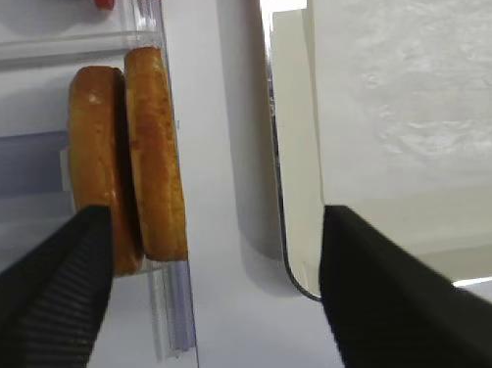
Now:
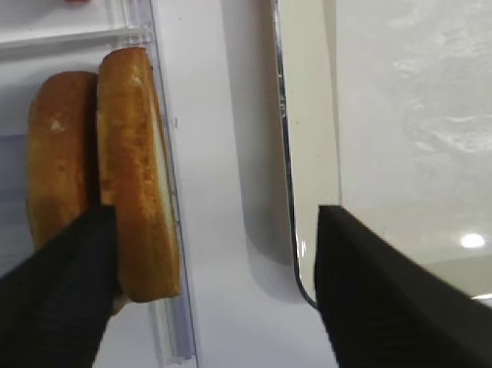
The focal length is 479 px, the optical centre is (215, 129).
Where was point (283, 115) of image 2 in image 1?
[272, 114]
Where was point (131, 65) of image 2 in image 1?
[152, 56]
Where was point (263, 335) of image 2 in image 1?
[254, 326]
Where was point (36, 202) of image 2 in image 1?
[76, 158]
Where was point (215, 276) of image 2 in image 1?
[210, 268]
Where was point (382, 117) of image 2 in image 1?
[356, 122]
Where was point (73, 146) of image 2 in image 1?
[107, 115]
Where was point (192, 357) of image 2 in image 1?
[190, 349]
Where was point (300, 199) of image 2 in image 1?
[287, 194]
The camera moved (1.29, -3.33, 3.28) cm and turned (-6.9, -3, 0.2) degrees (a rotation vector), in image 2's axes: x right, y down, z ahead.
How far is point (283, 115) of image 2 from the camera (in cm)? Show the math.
Same point in image 1: (272, 114)
Lens distortion: small
With the camera's turn undone = (272, 114) rotated by (6.9, 3, -0.2) degrees = (298, 55)
Parallax in y = 55 − 115 = -60 px
Pixels from centre = 55 − 129 = -74 px
Depth = (focal length × move down − pixels from centre × move ahead) ÷ parallax = (479 × (-3.33) − (-74) × 3.28) ÷ (-60) = (-1595.07 − (-242.72)) ÷ (-60) = -1352.35 ÷ (-60) = 22.5 cm
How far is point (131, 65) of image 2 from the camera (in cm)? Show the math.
Same point in image 1: (152, 56)
Lens distortion: small
With the camera's turn undone = (152, 56) rotated by (6.9, 3, -0.2) degrees = (176, -4)
Parallax in y = -4 − 65 = -69 px
Pixels from centre = -4 − 129 = -133 px
Depth = (focal length × move down − pixels from centre × move ahead) ÷ parallax = (479 × (-3.33) − (-133) × 3.28) ÷ (-69) = (-1595.07 − (-436.24)) ÷ (-69) = -1158.83 ÷ (-69) = 16.8 cm
